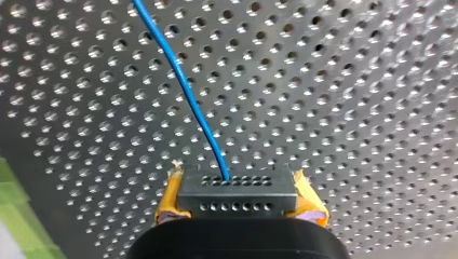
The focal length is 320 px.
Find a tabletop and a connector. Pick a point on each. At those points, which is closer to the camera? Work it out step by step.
Tabletop: pixel (351, 81), depth ~ 25.2 cm
Connector: pixel (238, 195), depth ~ 11.0 cm
Compare the depths: 11.0 < 25.2
Closer: connector
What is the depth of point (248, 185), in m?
0.117
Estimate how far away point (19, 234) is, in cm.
34.7
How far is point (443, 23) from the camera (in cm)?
22.9
